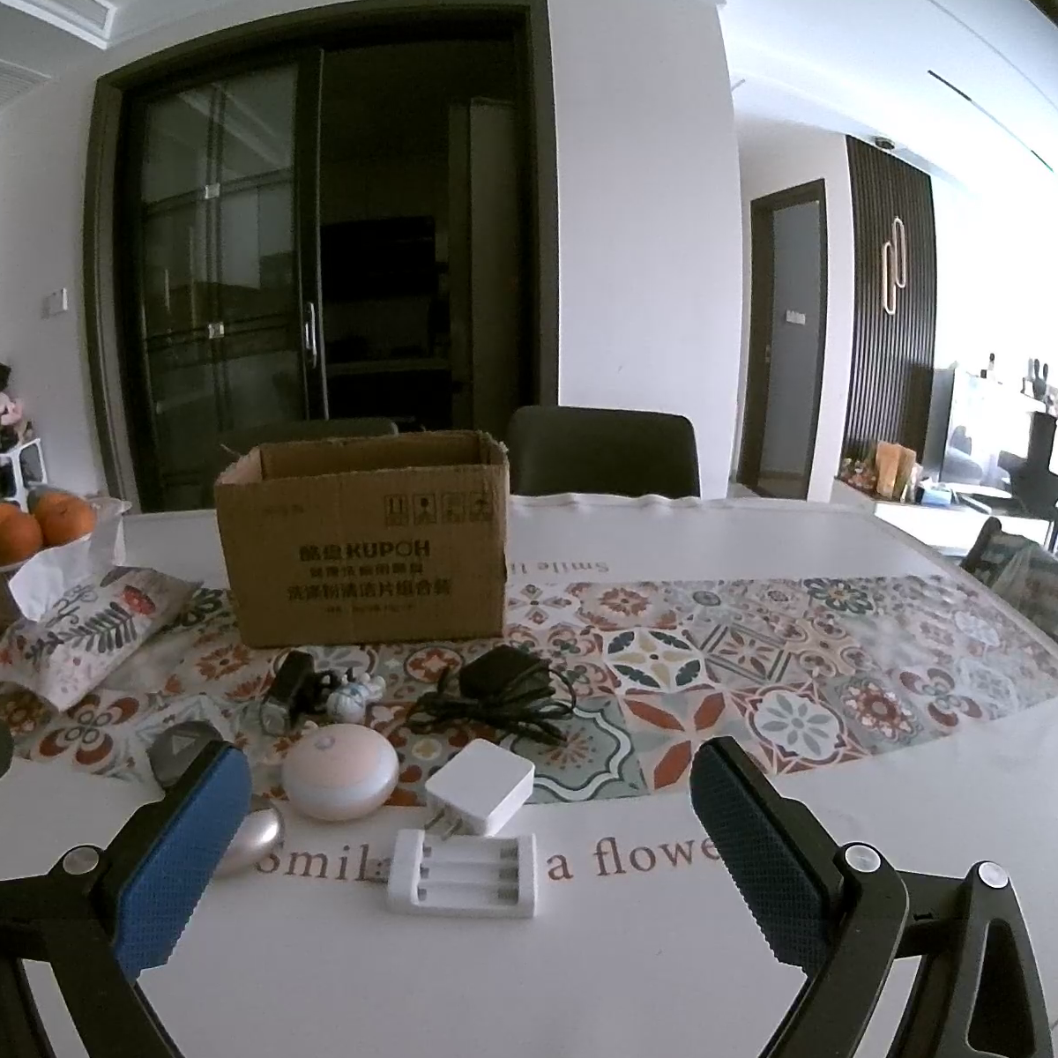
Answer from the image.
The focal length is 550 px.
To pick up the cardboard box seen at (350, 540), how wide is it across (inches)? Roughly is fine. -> 9in wide.
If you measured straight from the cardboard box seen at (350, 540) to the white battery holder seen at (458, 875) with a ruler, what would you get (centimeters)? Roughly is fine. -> Around 25cm.
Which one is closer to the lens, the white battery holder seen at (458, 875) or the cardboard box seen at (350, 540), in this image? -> The nearer one is the white battery holder.
